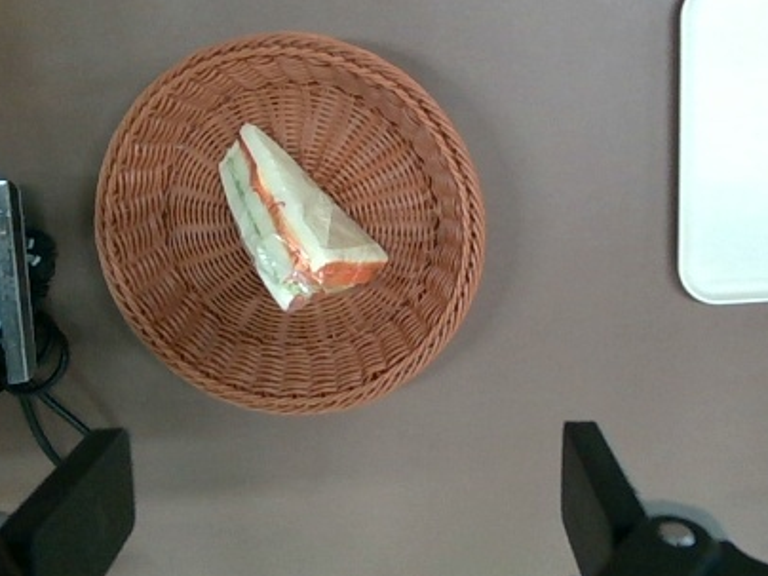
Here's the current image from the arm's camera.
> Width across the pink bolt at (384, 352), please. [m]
not in this picture
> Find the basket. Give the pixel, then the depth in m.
(175, 295), 0.592 meters
